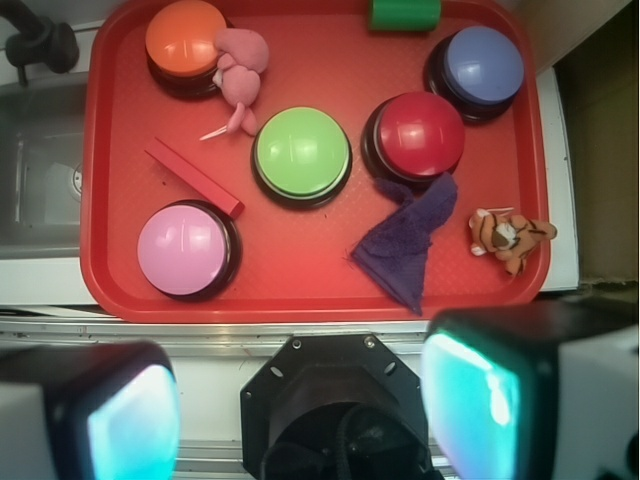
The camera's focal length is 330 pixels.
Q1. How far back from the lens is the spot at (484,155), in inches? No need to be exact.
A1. 12 in

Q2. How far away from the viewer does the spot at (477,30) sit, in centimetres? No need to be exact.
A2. 27 cm

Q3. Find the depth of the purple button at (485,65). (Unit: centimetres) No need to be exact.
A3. 26 cm

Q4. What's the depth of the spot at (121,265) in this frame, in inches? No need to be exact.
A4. 11 in

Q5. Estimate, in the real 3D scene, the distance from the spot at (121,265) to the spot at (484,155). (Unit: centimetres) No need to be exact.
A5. 34 cm

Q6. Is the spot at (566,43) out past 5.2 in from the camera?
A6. yes

